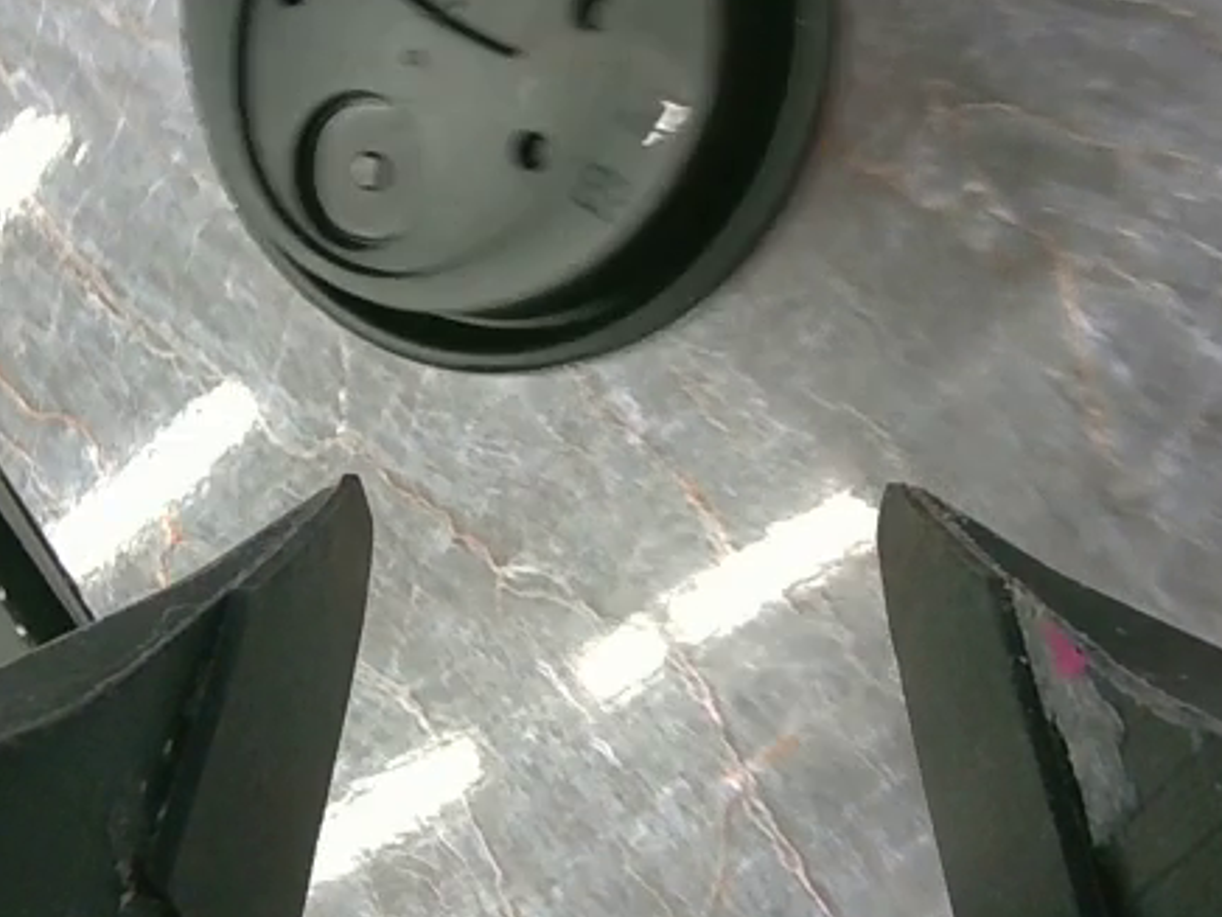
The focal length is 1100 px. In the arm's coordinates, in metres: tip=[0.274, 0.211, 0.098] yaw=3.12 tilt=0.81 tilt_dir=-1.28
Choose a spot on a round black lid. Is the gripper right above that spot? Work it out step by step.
Round black lid: pixel (514, 15)
Going straight down, the gripper lands at: (752, 422)
Offset right in the image ≈ -0.005 m
Offset up in the image ≈ 0.063 m
Image right, in the arm's axes = (cos(yaw), sin(yaw)) = (cos(3.12), sin(3.12)) = (-1.000, 0.022)
Image up, in the arm's axes = (-sin(yaw), cos(yaw)) = (-0.022, -1.000)
Move = offset right × image right + offset up × image up = -0.005 × (-1.000, 0.022) + 0.063 × (-0.022, -1.000) = (0.004, -0.063) m
Target = tip + move = (0.274, 0.211) + (0.004, -0.063) = (0.278, 0.148) m
Length of the move = √(0.004² + (-0.063)²) = 0.063 m
Lined up (within 0.02 m)? 0.063 ≥ 0.02, so no
